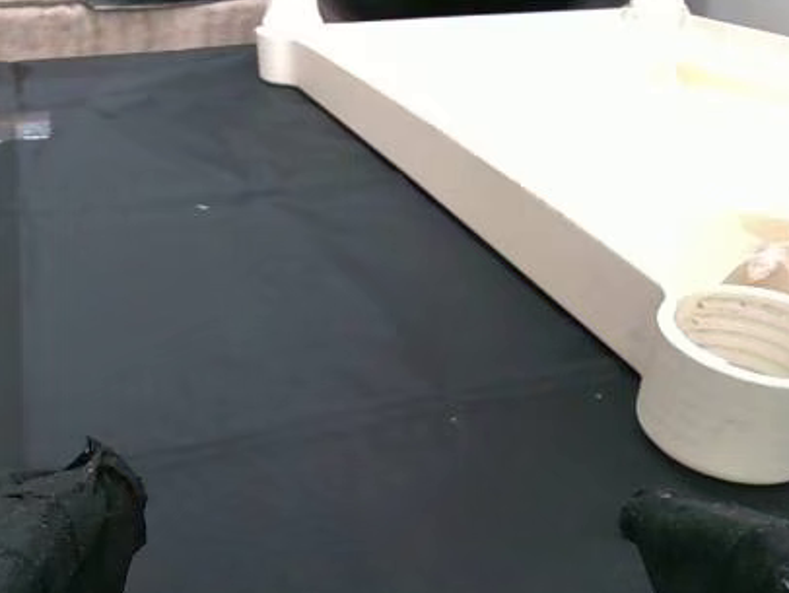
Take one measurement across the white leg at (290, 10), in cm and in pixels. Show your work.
Real size ≈ 4.2 cm
Endpoints: (268, 7), (320, 14)
Size in pixels = √((320 - 268)² + (14 - 7)²) = 52 px
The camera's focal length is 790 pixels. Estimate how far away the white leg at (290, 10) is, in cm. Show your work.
Distance = focal length · real size / size in pixels = 790 · 4.2 / 52 = 63.8 cm
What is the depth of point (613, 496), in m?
0.23
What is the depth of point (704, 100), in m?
0.57
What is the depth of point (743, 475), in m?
0.23
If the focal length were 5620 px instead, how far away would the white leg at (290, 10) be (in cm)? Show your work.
Distance = focal length · real size / size in pixels = 5620 · 4.2 / 52 = 453.9 cm
